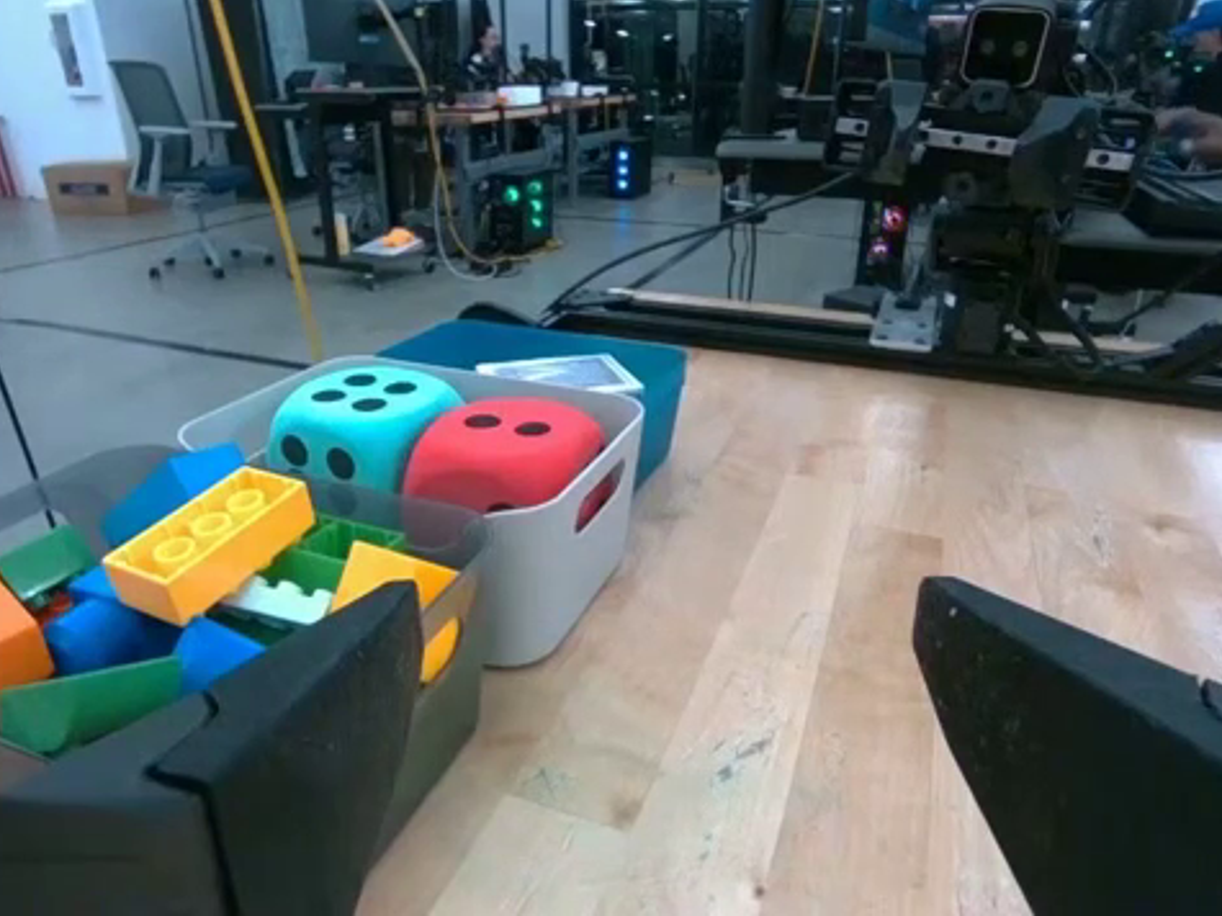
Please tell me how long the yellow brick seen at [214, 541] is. ~2.7 in.
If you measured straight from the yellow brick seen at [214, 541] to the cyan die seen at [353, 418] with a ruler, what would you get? ~4.9 in.
